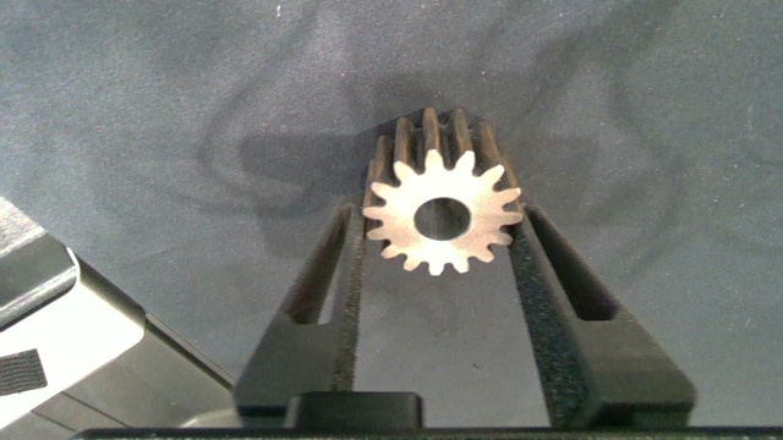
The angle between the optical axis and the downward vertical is 39°.
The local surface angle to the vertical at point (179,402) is 73°.
